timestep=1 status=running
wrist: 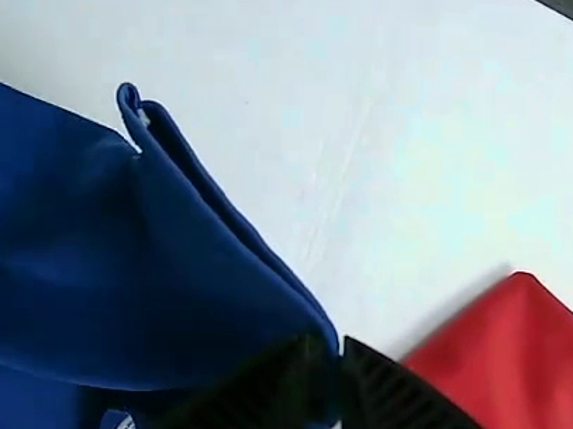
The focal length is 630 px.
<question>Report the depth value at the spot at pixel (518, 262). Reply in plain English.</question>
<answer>Estimated at 38 centimetres.</answer>
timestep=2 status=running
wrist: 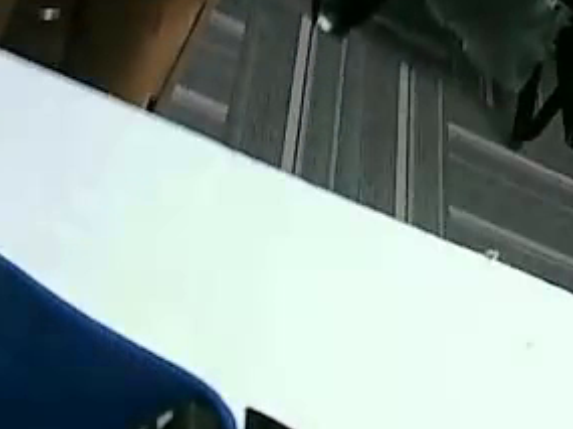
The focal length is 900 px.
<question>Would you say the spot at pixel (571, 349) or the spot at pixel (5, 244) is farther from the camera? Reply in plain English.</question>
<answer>My answer is the spot at pixel (571, 349).</answer>
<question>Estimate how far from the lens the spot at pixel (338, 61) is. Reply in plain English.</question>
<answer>192 centimetres.</answer>
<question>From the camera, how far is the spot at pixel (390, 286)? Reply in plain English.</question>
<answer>That's 55 centimetres.</answer>
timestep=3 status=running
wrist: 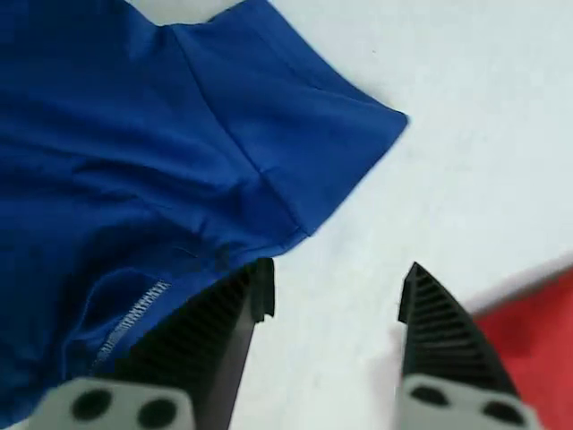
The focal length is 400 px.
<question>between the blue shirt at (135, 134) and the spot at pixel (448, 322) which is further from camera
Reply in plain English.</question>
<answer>I think the blue shirt at (135, 134).</answer>
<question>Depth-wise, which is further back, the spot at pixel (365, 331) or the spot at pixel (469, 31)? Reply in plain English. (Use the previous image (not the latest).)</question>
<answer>It's the spot at pixel (469, 31).</answer>
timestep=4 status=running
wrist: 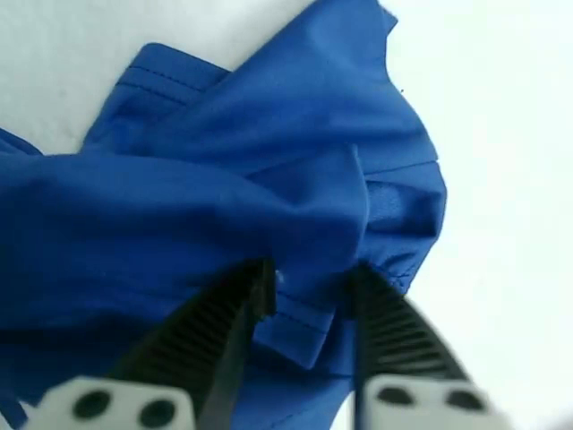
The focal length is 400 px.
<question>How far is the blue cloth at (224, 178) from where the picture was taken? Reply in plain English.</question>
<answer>Around 14 centimetres.</answer>
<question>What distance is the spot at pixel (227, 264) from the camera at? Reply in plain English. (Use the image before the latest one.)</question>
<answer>Roughly 22 centimetres from the viewpoint.</answer>
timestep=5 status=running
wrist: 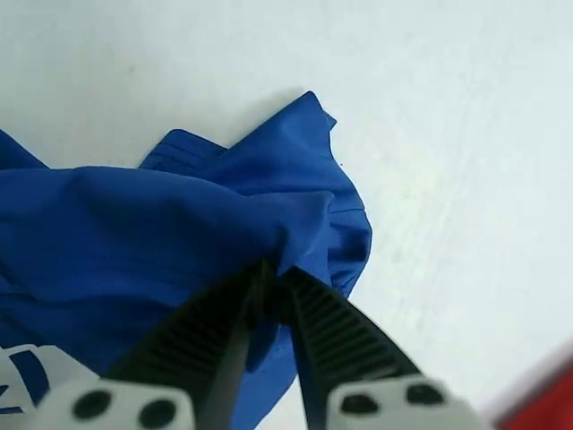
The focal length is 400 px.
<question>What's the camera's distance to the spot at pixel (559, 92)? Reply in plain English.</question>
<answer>The spot at pixel (559, 92) sits about 24 centimetres away.</answer>
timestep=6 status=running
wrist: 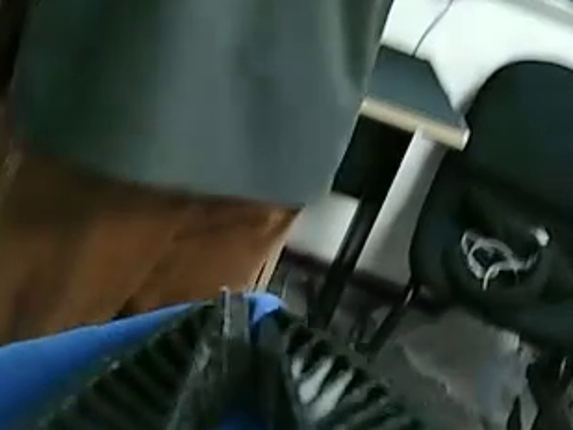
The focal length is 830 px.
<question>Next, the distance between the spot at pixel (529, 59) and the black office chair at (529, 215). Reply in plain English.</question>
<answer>My estimate is 41 centimetres.</answer>
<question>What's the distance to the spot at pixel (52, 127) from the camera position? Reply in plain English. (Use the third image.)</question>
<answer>20 centimetres, roughly.</answer>
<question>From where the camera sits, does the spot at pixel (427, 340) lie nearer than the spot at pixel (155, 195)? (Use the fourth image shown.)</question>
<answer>Yes.</answer>
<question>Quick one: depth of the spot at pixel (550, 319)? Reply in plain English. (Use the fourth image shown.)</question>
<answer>It's 17 centimetres away.</answer>
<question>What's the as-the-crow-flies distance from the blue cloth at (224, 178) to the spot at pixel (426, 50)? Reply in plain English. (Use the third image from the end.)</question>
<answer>Around 9 centimetres, point to point.</answer>
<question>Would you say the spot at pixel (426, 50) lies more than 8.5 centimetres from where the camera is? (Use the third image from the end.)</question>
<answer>Yes.</answer>
